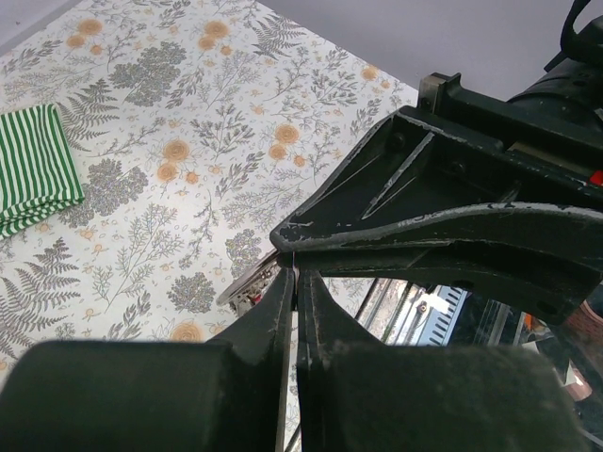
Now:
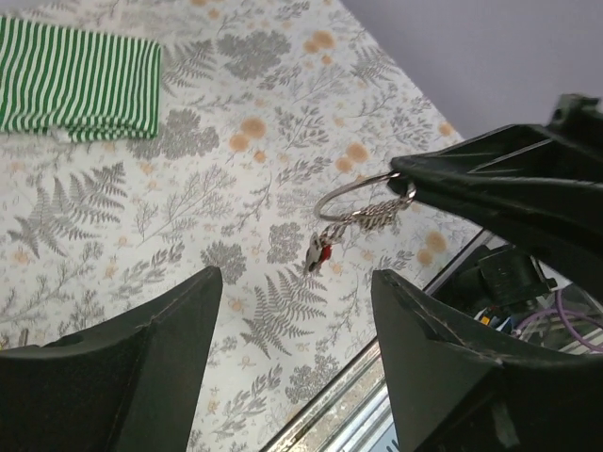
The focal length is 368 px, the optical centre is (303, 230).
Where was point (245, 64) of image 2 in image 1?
[146, 89]
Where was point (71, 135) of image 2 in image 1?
[0, 231]
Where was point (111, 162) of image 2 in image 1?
[51, 241]
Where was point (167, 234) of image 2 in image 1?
[129, 288]
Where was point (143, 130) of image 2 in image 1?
[67, 199]
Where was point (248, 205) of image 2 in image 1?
[196, 230]
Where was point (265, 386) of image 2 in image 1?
hidden
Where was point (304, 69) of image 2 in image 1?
[207, 69]
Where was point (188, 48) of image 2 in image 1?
[84, 95]
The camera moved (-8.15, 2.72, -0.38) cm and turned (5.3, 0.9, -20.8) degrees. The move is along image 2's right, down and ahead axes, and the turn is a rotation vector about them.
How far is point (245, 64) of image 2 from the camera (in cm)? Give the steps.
Same point in image 1: (146, 89)
Lens distortion: small
Corrected for the turn = (146, 89) rotated by (-5.3, -0.9, 20.8) degrees = (198, 80)
Shift in x = 198 - 245 = -47 px
Pixels from centre = 198 - 303 = -105 px
Depth = (focal length × move right - pixels from centre × move ahead) / shift = (368 × (-8.15) - (-105) × (-0.38)) / (-47) = (-2999.2 - 39.9) / (-47) = -3039.1 / (-47) = 64.7 cm
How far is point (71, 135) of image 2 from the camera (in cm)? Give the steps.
Same point in image 1: (0, 231)
Lens distortion: small
Corrected for the turn = (0, 231) rotated by (-5.3, -0.9, 20.8) degrees = (7, 155)
Shift in x = 7 - 71 = -64 px
Pixels from centre = 7 - 303 = -296 px
Depth = (focal length × move right - pixels from centre × move ahead) / shift = (368 × (-8.15) - (-296) × (-0.38)) / (-64) = (-2999.2 - 112.48) / (-64) = -3111.68 / (-64) = 48.6 cm
